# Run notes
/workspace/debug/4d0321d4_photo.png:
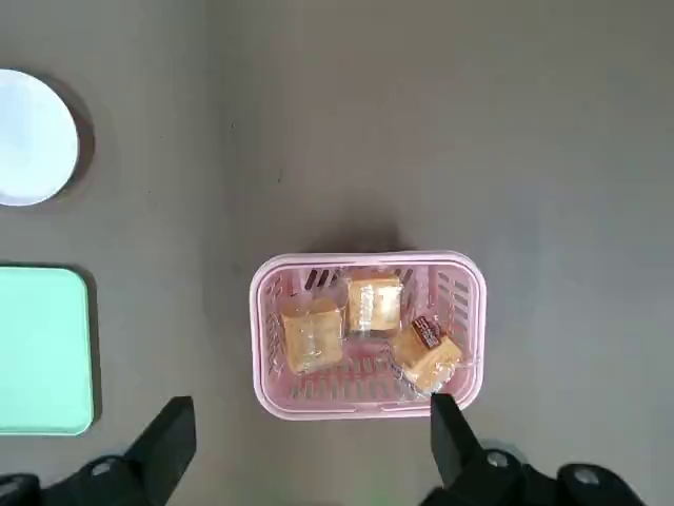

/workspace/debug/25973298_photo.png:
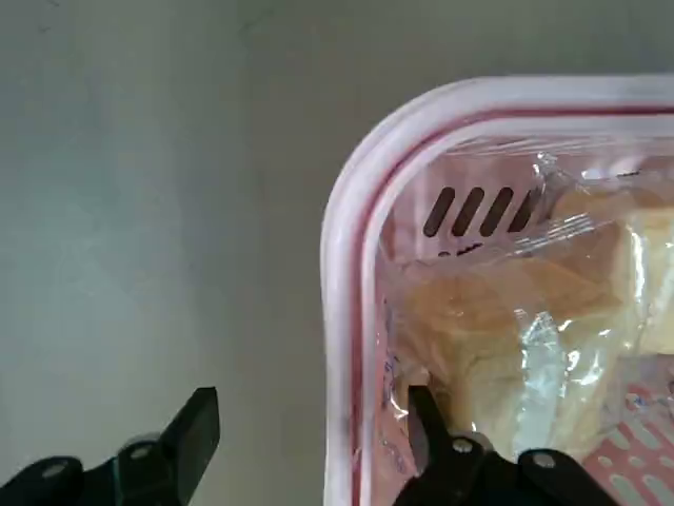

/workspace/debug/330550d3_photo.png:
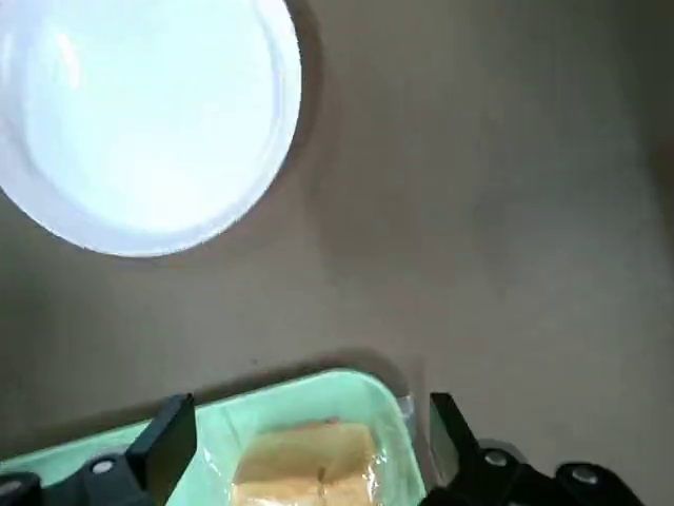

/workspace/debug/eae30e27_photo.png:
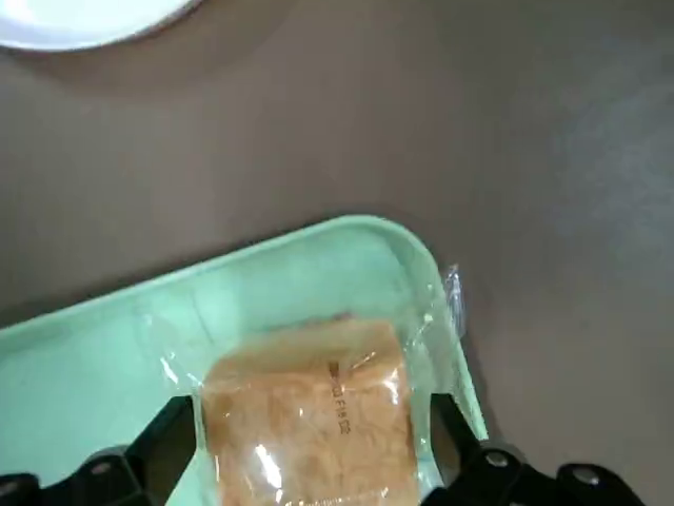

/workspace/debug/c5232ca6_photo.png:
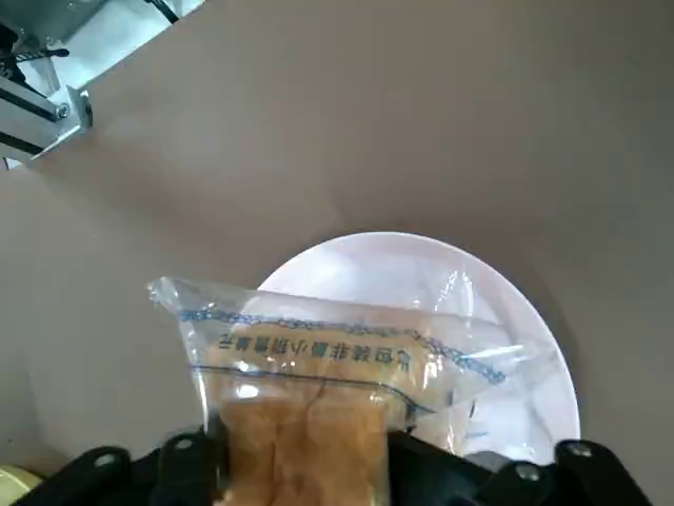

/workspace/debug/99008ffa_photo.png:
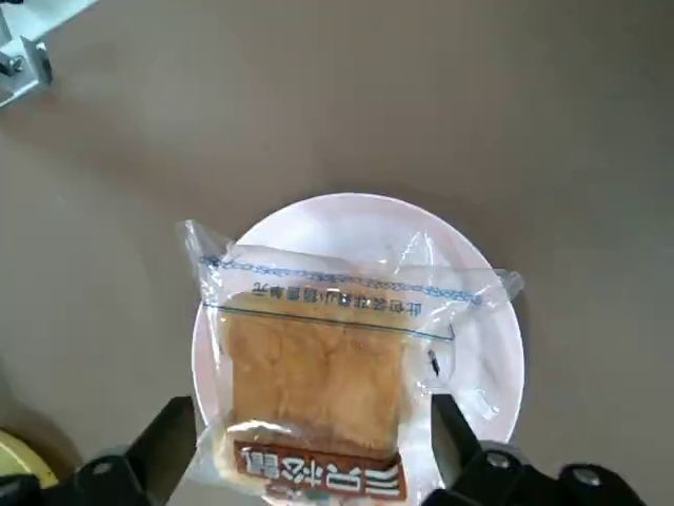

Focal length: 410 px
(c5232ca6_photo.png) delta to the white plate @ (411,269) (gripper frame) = right by 46 millimeters, up by 40 millimeters, forward by 62 millimeters
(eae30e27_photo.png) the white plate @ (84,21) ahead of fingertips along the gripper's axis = 22 millimeters
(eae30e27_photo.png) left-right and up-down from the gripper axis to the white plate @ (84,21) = left by 93 millimeters, up by 146 millimeters
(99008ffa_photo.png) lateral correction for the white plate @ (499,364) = right by 92 millimeters
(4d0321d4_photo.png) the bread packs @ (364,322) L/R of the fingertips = right
